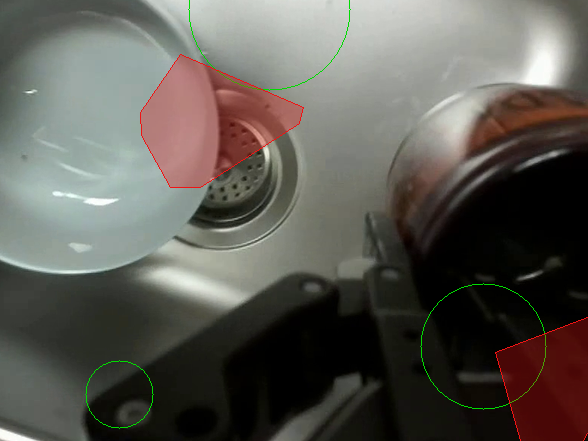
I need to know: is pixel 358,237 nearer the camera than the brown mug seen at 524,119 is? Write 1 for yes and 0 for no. 0
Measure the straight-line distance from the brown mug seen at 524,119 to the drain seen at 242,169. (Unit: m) Close to 0.267 meters.
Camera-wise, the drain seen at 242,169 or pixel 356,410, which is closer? It's pixel 356,410.
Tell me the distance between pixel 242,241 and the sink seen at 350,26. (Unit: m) Best guess: 0.168 meters.
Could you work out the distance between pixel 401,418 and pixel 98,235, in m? Roughly 0.329 meters.
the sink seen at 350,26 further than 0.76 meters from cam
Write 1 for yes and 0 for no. 0
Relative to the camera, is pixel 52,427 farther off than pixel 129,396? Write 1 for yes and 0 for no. 1
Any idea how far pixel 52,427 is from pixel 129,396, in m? 0.259 meters or so.
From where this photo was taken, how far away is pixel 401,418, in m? It's roughly 0.077 meters from the lens.
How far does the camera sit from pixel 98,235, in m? Approximately 0.372 meters.
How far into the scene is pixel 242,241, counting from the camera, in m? Roughly 0.410 meters.
